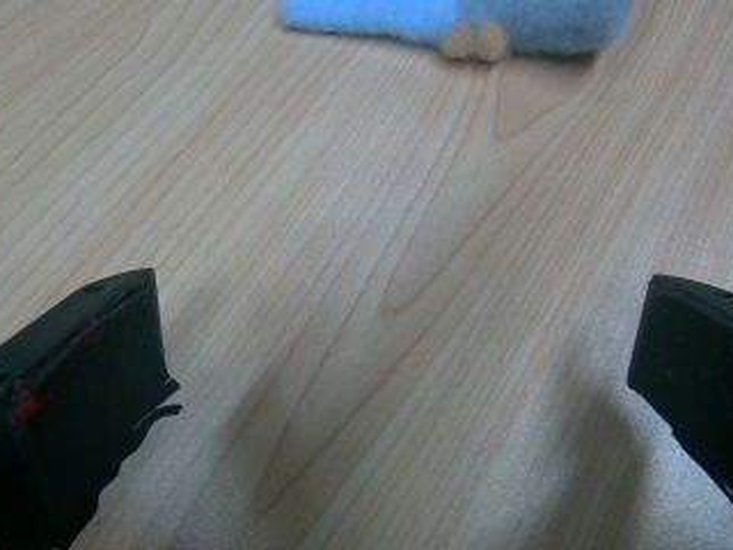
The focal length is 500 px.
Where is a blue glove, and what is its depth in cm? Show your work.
Location: (479, 28)
Opposite edges: (312, 30), (621, 30)
Size in the image = 621 − 312 = 309 px
Actual size ≈ 9.1 cm
Depth = focal length × actual size / size in the image = 500 × 9.1 / 309 = 14.7 cm
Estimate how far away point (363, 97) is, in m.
0.146
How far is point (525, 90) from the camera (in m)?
0.139
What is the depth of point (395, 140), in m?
0.137
